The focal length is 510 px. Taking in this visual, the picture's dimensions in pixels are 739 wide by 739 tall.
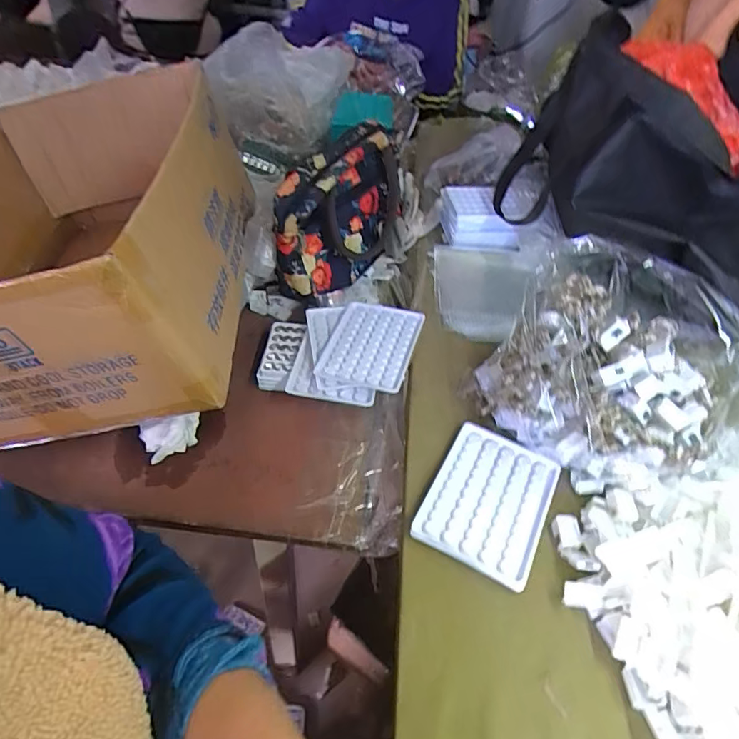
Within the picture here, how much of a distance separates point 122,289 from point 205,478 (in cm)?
20.8

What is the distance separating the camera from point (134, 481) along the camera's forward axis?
1.562 ft

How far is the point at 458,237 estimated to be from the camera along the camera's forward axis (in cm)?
68.6

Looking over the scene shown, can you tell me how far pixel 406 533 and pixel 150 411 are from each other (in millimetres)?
247

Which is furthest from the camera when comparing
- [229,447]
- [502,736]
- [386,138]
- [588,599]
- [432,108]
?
[432,108]

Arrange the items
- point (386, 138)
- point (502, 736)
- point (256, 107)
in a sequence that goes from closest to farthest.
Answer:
point (502, 736)
point (386, 138)
point (256, 107)

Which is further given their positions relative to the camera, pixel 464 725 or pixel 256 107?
pixel 256 107

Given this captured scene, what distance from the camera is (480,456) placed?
0.459 meters

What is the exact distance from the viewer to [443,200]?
697 millimetres

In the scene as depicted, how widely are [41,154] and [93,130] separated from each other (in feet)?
0.241

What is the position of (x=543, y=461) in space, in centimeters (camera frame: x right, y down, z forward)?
(15.9, 8.4, 46.3)

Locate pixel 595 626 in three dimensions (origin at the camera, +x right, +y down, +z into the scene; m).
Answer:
(0.165, 0.187, 0.368)

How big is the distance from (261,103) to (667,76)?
53.0 centimetres

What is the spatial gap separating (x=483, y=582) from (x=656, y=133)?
1.565ft

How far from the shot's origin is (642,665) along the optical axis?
340 millimetres

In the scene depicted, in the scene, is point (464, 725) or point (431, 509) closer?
point (464, 725)

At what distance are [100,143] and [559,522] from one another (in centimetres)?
69.5

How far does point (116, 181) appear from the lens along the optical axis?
671 mm

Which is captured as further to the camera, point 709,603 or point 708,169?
point 708,169

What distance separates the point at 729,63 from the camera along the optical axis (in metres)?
0.664

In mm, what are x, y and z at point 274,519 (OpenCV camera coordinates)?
(-86, 136, 457)

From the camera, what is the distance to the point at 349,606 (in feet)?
3.023

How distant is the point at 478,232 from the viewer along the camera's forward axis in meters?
0.700
